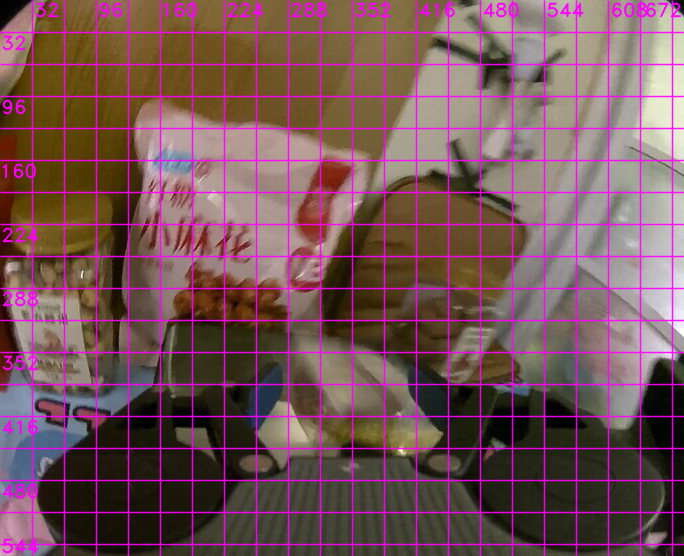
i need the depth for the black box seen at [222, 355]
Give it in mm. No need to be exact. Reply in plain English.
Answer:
Close to 206mm.
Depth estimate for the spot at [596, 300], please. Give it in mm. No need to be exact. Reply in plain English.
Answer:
Maybe 464mm.
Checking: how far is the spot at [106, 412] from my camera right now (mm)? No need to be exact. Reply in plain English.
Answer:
I'd say 190mm.
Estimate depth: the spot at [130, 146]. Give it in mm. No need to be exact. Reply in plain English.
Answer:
The camera is 208mm from the spot at [130, 146].
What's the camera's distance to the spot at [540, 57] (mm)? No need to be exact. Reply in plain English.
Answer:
Roughly 230mm.
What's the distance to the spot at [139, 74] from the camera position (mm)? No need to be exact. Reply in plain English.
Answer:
Somewhere near 176mm.
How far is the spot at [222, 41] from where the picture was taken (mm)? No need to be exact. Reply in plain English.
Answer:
194mm or so.
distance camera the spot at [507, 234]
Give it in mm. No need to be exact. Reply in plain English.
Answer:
The spot at [507, 234] sits about 497mm away.
